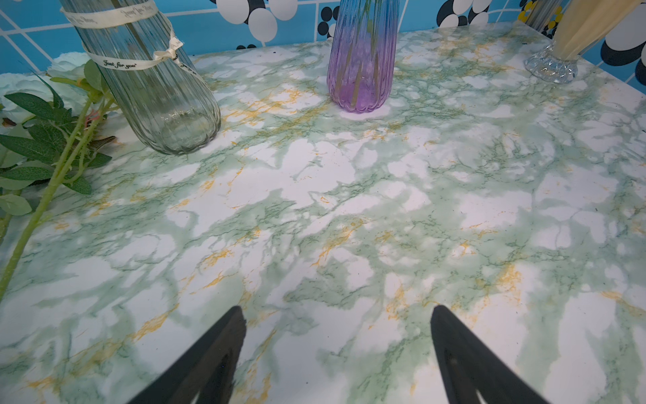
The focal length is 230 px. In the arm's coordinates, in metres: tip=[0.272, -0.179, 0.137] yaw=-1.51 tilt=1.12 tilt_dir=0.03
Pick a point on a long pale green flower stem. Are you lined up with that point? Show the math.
Long pale green flower stem: pixel (88, 131)
Where the gripper would land if lowered straight down: (325, 346)
Offset right in the image ≈ -0.301 m
Offset up in the image ≈ 0.209 m
Image right, in the arm's axes = (cos(yaw), sin(yaw)) = (cos(-1.51), sin(-1.51)) = (0.061, -0.998)
Image up, in the arm's axes = (-sin(yaw), cos(yaw)) = (0.998, 0.061)
Move = offset right × image right + offset up × image up = -0.301 × (0.061, -0.998) + 0.209 × (0.998, 0.061) = (0.190, 0.313) m
New position = tip + move = (0.272, -0.179) + (0.190, 0.313) = (0.462, 0.134) m
Length of the move = √(0.190² + 0.313²) = 0.366 m
Lined up (within 0.02 m)? 0.366 ≥ 0.02, so no
